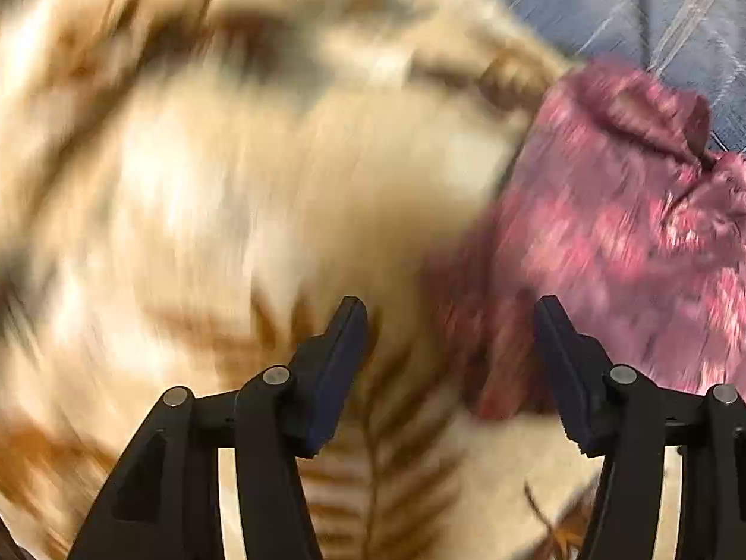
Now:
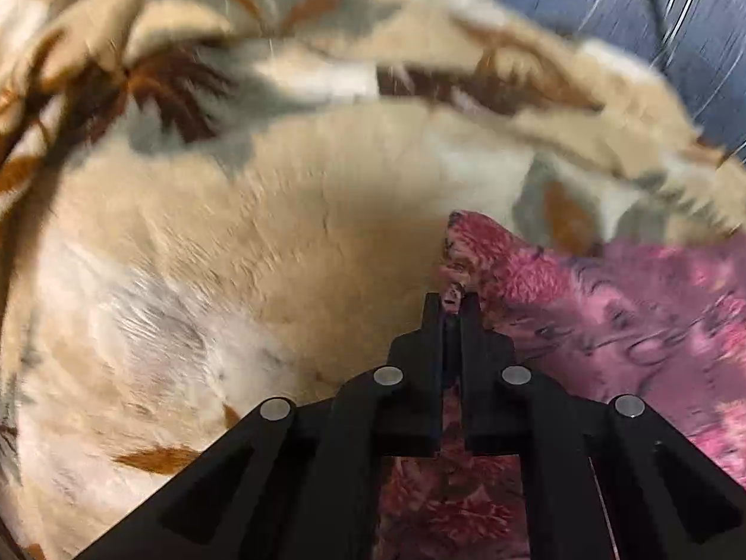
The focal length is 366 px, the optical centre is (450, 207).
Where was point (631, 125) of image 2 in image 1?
hidden
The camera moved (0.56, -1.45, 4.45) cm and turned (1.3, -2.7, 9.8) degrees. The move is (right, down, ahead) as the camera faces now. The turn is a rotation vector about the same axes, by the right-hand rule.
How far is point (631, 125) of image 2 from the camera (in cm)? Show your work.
In image 1: hidden, so can't triangulate
Depth by eye ≈ 21.7 cm
